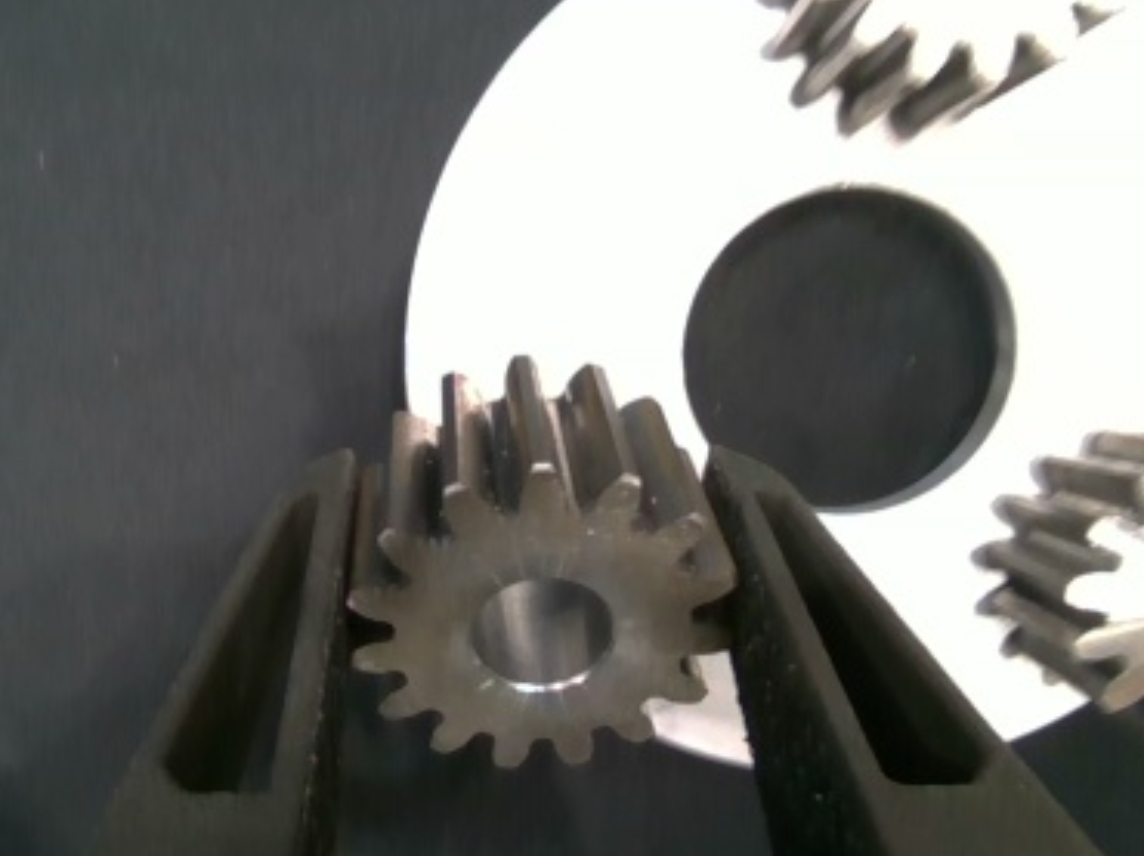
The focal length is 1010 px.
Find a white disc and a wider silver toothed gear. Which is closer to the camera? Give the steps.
White disc: pixel (1123, 177), depth ≈ 14.6 cm
Wider silver toothed gear: pixel (919, 44), depth ≈ 12.3 cm
Compare the depths: 12.3 < 14.6
Closer: wider silver toothed gear
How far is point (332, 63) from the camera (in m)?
0.16
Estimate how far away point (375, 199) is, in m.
0.17
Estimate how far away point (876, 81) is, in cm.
13.6
